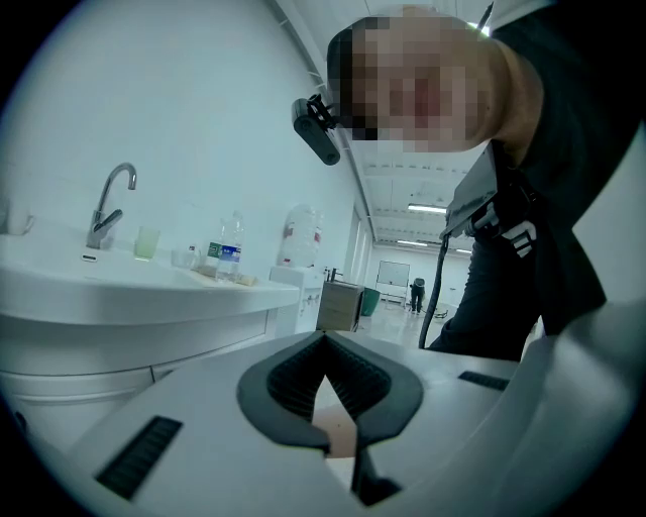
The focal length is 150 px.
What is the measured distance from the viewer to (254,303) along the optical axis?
0.298 metres

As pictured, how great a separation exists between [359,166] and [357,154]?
0.272 m

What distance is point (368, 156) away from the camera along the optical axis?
7.778ft

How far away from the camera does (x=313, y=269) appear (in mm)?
1195

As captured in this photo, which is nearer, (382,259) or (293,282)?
(293,282)

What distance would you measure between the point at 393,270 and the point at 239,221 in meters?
4.964

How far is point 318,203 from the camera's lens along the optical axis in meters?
1.579

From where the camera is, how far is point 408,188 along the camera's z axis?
2942mm

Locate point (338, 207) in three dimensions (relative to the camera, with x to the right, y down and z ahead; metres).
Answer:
(0.217, -0.745, 2.139)

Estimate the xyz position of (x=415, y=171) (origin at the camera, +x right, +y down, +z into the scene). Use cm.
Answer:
(166.4, -159.3, 229.5)

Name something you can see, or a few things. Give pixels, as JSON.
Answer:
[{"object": "faucet", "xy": [98, 228]}, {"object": "green cup", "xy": [147, 241]}]

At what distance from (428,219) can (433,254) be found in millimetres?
1392

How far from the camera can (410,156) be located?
208.5 cm

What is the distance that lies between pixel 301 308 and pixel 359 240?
3.370m

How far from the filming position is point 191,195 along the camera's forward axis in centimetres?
50.3

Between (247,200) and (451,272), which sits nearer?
(247,200)

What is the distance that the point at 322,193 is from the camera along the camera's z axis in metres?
1.639

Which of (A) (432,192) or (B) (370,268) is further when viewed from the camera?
(B) (370,268)
